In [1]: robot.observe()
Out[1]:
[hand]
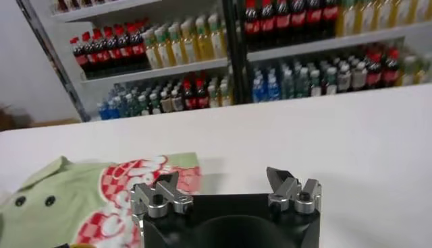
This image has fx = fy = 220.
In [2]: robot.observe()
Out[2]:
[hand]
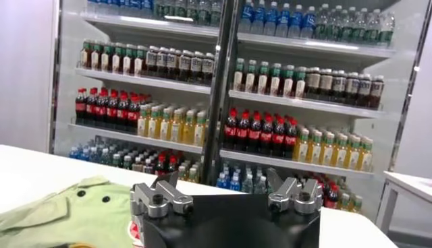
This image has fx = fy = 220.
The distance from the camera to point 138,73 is 4.5 feet.
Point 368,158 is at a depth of 4.1 feet.
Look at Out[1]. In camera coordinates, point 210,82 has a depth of 4.3 feet.
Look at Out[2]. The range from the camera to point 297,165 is 4.1 feet.
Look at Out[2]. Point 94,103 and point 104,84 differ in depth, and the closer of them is point 94,103.
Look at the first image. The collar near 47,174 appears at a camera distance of 1.3 feet.
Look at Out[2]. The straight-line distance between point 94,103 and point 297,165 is 4.2 feet.
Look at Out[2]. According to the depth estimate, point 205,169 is 4.1 feet from the camera.
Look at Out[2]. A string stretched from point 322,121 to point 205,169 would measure 3.0 feet.
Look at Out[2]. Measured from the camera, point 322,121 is 5.2 feet away.
